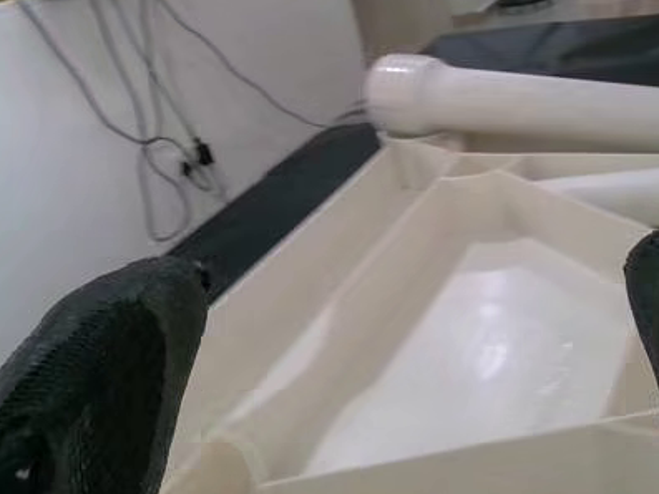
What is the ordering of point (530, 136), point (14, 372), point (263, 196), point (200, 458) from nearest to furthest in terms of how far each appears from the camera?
point (14, 372) < point (200, 458) < point (530, 136) < point (263, 196)

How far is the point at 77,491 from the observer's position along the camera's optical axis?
6.8 cm

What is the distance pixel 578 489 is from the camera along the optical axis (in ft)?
0.576

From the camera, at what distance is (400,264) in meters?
0.279

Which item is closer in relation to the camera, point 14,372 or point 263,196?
point 14,372

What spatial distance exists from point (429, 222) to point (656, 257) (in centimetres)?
20.1

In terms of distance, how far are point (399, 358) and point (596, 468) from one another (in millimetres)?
83

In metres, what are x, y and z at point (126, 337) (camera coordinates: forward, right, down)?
(0.078, -0.023, 0.010)

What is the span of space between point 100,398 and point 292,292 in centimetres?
20.9

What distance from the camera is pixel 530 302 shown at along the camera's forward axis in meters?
0.251

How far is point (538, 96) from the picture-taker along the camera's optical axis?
0.283 meters

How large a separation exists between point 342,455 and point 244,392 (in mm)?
47

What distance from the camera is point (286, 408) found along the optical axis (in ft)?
0.739

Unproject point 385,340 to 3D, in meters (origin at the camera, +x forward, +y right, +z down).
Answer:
(0.252, 0.021, 0.035)

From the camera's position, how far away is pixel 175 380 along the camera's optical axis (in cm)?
9.0

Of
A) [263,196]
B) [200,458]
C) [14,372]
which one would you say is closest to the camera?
[14,372]

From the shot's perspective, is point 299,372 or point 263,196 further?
point 263,196

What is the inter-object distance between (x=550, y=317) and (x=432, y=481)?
83 millimetres

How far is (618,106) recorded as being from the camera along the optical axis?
265mm

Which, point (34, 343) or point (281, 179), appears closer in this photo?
point (34, 343)

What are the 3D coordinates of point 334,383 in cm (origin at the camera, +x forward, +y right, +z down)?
(23.5, 0.2, 4.7)

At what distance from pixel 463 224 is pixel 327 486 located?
0.132 m

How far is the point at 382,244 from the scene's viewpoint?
0.283m
